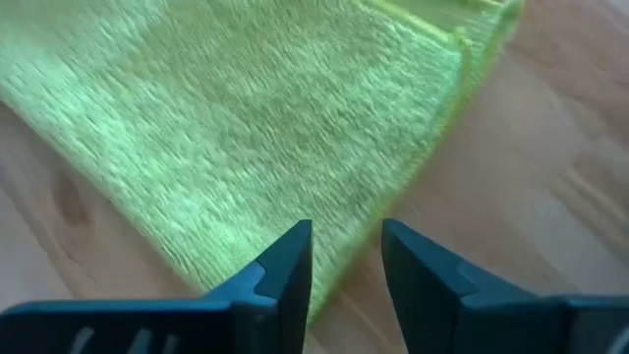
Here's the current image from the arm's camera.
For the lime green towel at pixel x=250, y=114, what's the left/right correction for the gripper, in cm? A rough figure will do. 4 centimetres to the left
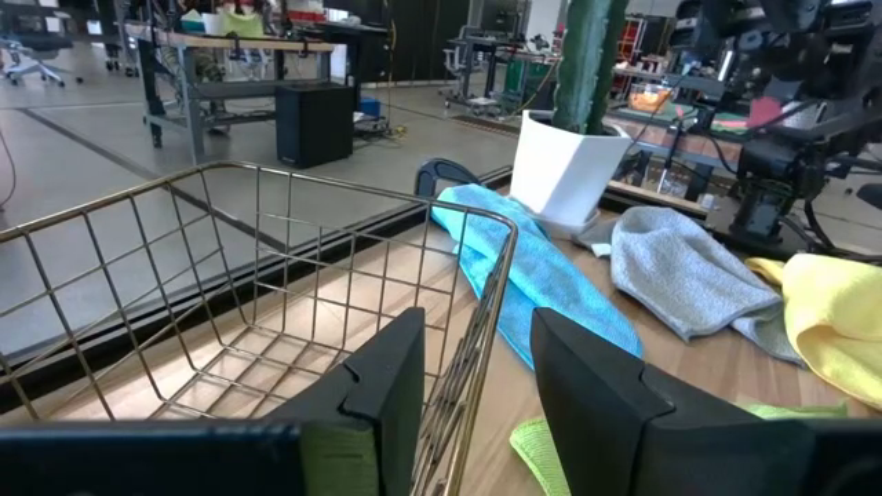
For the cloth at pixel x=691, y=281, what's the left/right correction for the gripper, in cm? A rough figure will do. 24 centimetres to the right
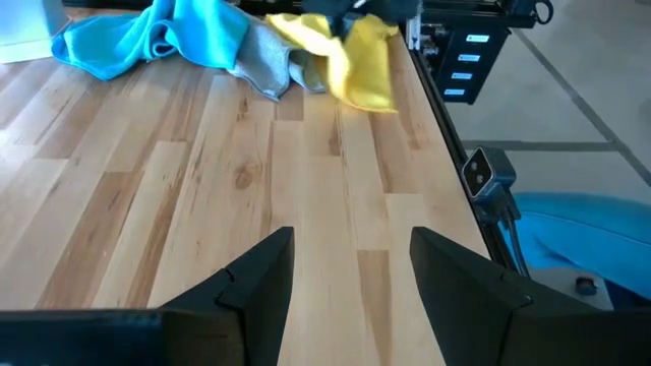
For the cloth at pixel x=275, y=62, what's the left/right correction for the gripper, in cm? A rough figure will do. 9 centimetres to the left
